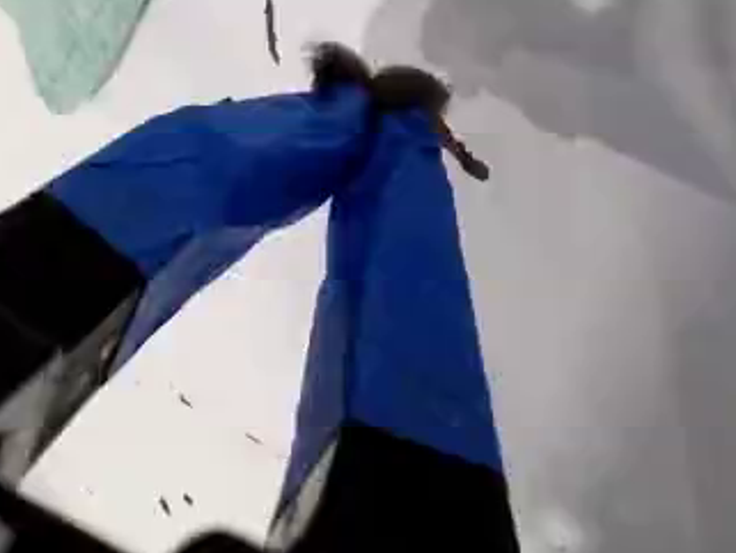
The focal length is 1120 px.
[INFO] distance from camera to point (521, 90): 14.4 cm
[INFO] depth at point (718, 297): 13.4 cm
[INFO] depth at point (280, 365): 20.3 cm
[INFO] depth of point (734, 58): 12.3 cm
